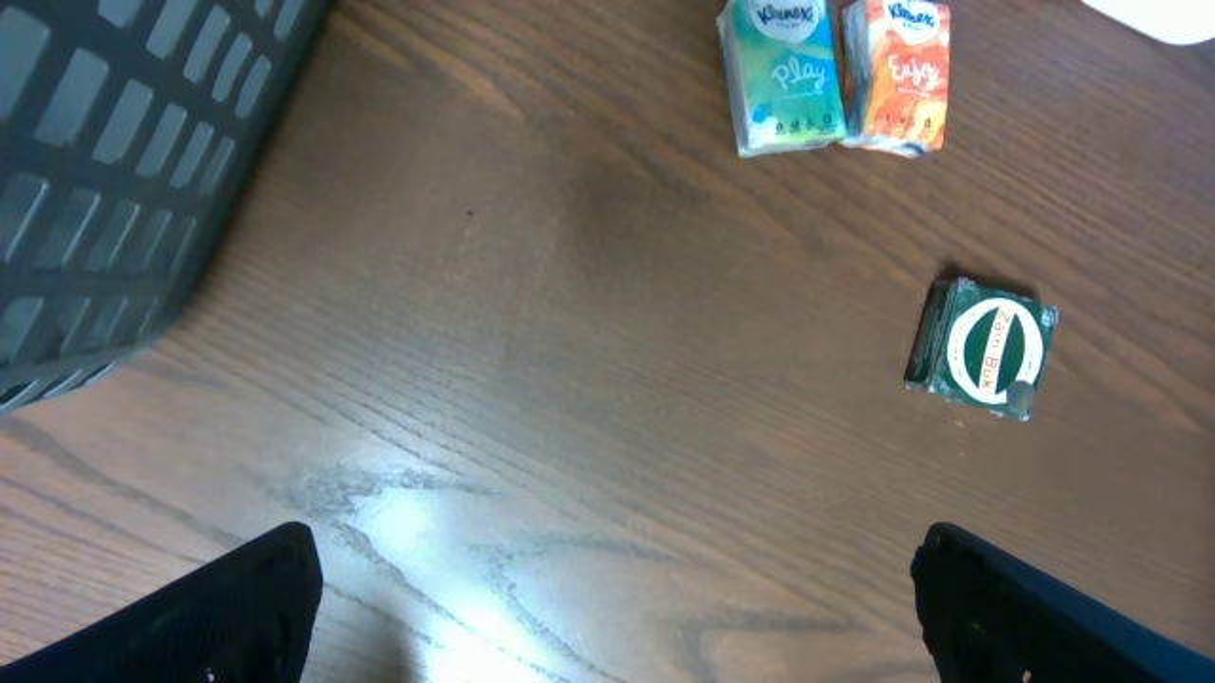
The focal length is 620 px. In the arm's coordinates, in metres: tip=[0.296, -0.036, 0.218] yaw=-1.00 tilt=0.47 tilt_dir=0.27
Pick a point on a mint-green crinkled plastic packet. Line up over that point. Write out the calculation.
Mint-green crinkled plastic packet: pixel (779, 36)
Spot straight below the gripper: (545, 402)
Gap right in the image ~ 0.110 m
Gap up in the image ~ 0.182 m
Image right, in the arm's axes = (cos(yaw), sin(yaw)) = (cos(-1.00), sin(-1.00)) = (0.540, -0.841)
Image up, in the arm's axes = (-sin(yaw), cos(yaw)) = (0.841, 0.540)
Move = gap right * image right + gap up * image up = 0.110 * (0.540, -0.841) + 0.182 * (0.841, 0.540) = (0.212, 0.006) m
Goal = tip + move = (0.296, -0.036) + (0.212, 0.006) = (0.508, -0.030) m
Distance to move = sqrt(0.212**2 + 0.006**2) = 0.212 m
Lined up before moving (within 0.02 m)? 0.212 >= 0.02, so no
